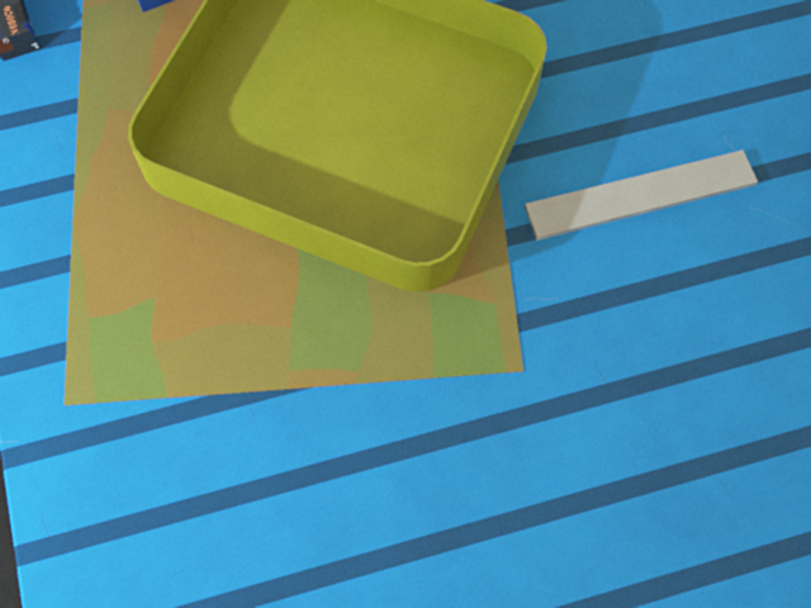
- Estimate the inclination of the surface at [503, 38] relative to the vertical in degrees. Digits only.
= 1
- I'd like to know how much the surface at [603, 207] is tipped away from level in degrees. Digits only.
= 0
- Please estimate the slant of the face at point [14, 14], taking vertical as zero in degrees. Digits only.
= 90
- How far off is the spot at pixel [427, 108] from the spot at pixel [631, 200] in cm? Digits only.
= 15.4
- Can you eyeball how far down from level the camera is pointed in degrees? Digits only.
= 67
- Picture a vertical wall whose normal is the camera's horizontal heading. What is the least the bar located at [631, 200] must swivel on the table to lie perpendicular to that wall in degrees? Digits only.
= 73
